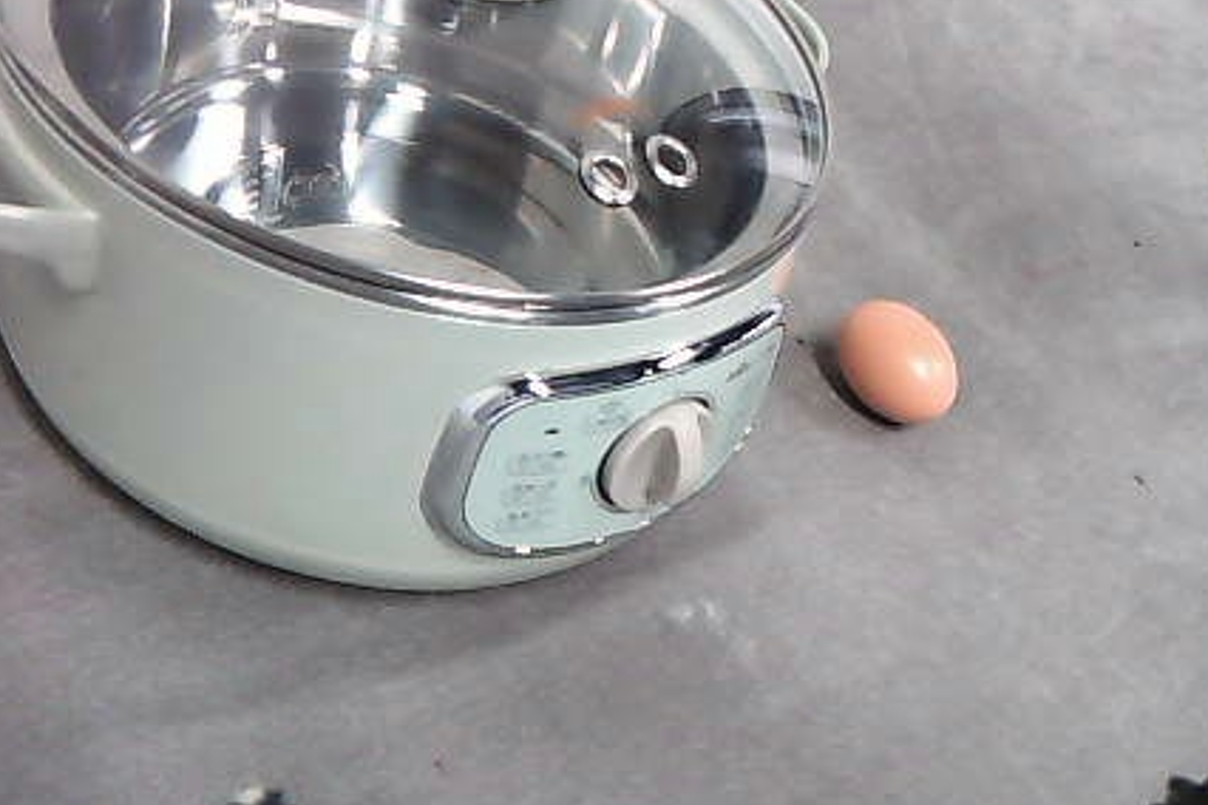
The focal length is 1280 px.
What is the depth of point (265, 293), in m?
0.304
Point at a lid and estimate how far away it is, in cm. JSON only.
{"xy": [384, 168], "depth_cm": 47.4}
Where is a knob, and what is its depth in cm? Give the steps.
Pixel: (656, 460)
Edge pixels: (601, 489), (707, 436)
Size in the image = sqrt((707 - 601)^2 + (489 - 436)^2) = 119 px
Actual size ≈ 3.4 cm
Depth = focal length * actual size / size in the image = 1280 * 3.4 / 119 = 36.6 cm
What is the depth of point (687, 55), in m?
0.446
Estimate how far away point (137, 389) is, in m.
0.342
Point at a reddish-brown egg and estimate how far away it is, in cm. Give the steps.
Pixel: (894, 355)
Edge pixels: (850, 314), (946, 410)
Size in the image = sqrt((946 - 850)^2 + (410 - 314)^2) = 136 px
Actual size ≈ 5.8 cm
Depth = focal length * actual size / size in the image = 1280 * 5.8 / 136 = 54.6 cm
